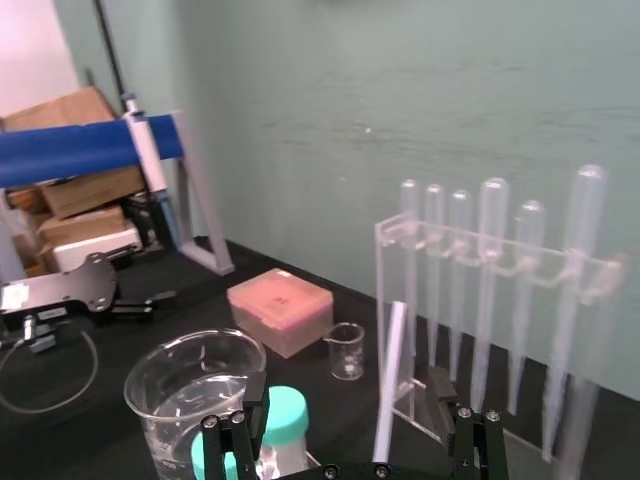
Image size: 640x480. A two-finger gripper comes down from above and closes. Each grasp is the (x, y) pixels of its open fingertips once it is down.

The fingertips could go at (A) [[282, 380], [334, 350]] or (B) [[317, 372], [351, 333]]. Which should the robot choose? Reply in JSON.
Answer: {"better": "B", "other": "finger_hits_object"}

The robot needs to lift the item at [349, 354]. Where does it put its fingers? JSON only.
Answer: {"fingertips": [[324, 376], [366, 335]]}

